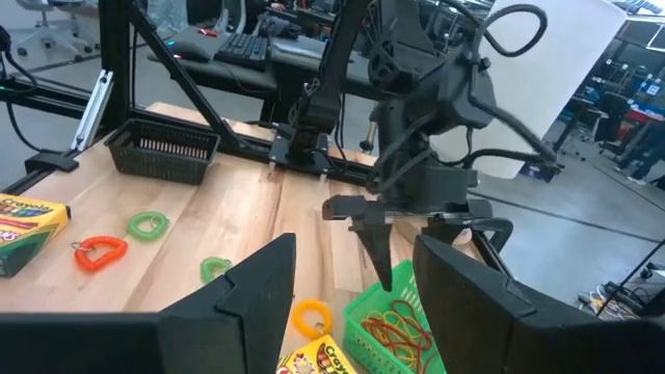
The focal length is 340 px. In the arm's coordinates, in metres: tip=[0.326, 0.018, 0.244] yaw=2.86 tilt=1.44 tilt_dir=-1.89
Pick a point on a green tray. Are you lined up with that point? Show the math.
Green tray: at (366, 349)
Where the gripper would land if lowered straight down: below the image
Gap right in the image ≈ 0.093 m
Gap up in the image ≈ 0.142 m
Image right, in the arm's axes = (cos(yaw), sin(yaw)) = (cos(2.86), sin(2.86)) = (-0.961, 0.278)
Image up, in the arm's axes = (-sin(yaw), cos(yaw)) = (-0.278, -0.961)
Move = gap right × image right + gap up × image up = 0.093 × (-0.961, 0.278) + 0.142 × (-0.278, -0.961) = (-0.129, -0.111) m
Goal = tip + move = (0.326, 0.018) + (-0.129, -0.111) = (0.197, -0.093) m
Length of the move = √((-0.129)² + (-0.111)²) = 0.170 m
Lined up (within 0.02 m)? 0.170 ≥ 0.02, so no
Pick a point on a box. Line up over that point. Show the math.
Box: at (33, 218)
Where the gripper would land if lowered straight down: below the image
Gap right in the image ≈ -0.296 m
Gap up in the image ≈ 0.230 m
Image right, in the arm's axes = (cos(yaw), sin(yaw)) = (cos(2.86), sin(2.86)) = (-0.961, 0.278)
Image up, in the arm's axes = (-sin(yaw), cos(yaw)) = (-0.278, -0.961)
Move = gap right × image right + gap up × image up = -0.296 × (-0.961, 0.278) + 0.230 × (-0.278, -0.961) = (0.221, -0.303) m
Goal = tip + move = (0.326, 0.018) + (0.221, -0.303) = (0.547, -0.285) m
Length of the move = √(0.221² + (-0.303)²) = 0.375 m
Lined up to begin with (within 0.02 m)? 0.375 ≥ 0.02, so no
